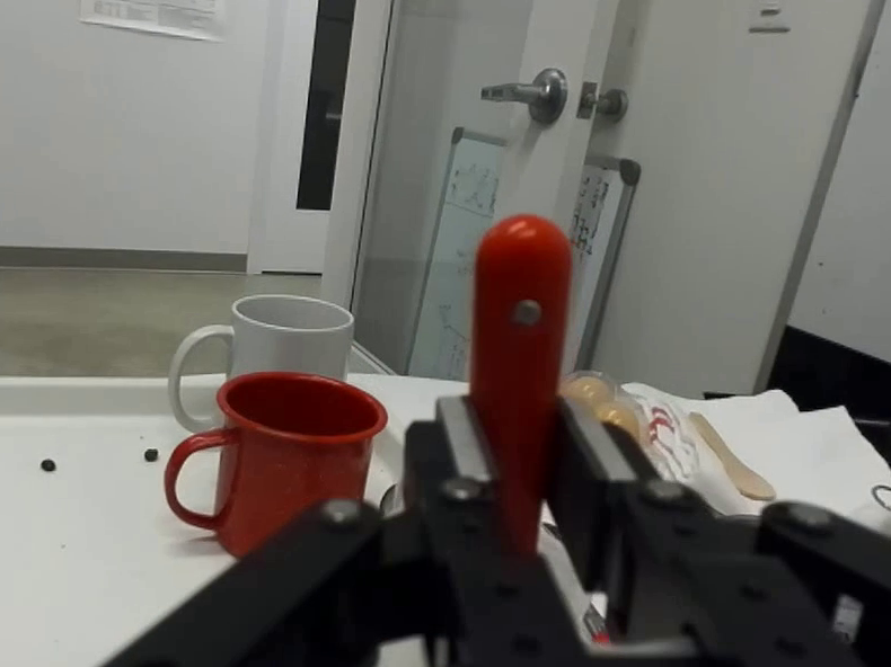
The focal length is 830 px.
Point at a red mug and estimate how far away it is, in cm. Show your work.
Location: (298, 400)
Edges: (221, 543), (331, 380)
Span in the image = sqrt((331 - 221)**2 + (543 - 380)**2) = 197 px
Real span ~ 10.8 cm
Distance = focal length * real span / span in the image = 830 * 10.8 / 197 = 45.5 cm
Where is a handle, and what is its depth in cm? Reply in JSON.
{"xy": [173, 394], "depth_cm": 52.5}
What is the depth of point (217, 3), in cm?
301.1
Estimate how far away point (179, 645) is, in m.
0.09
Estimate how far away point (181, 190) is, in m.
3.23
